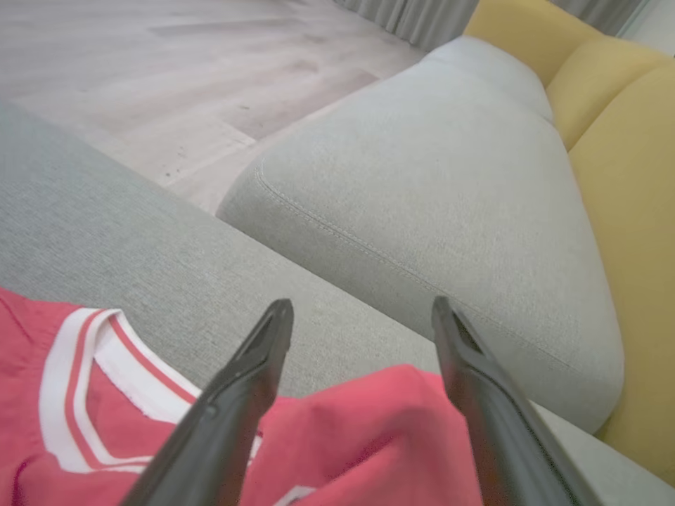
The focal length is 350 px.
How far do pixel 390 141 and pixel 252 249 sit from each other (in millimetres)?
330

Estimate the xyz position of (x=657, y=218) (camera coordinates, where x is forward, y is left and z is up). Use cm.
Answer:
(54.7, -53.8, 6.1)

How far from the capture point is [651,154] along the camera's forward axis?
0.676 m

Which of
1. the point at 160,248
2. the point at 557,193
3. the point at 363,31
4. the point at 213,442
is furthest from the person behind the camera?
the point at 363,31

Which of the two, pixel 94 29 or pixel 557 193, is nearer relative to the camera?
pixel 557 193

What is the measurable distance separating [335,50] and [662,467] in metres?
2.280

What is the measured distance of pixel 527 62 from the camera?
2065 millimetres

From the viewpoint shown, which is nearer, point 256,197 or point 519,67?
point 256,197

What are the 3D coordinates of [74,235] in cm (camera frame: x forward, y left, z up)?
(22.3, 16.4, 1.1)

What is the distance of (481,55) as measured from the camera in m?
1.558

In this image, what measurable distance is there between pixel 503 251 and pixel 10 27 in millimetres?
1556

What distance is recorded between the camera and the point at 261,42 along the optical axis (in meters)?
1.749

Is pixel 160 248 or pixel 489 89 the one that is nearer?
pixel 160 248

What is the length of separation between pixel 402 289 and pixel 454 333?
0.969ft

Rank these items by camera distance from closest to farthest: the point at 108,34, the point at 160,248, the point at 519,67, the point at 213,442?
the point at 213,442
the point at 160,248
the point at 108,34
the point at 519,67

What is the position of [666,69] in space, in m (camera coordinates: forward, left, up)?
(0.904, -0.906, 0.511)

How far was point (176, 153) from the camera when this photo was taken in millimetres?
932

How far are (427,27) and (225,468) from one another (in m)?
3.582

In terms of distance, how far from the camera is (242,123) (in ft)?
3.766

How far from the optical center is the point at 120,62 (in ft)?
3.826

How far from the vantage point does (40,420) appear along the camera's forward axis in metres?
0.142

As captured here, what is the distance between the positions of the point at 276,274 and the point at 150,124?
0.924m

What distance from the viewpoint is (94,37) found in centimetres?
122.6
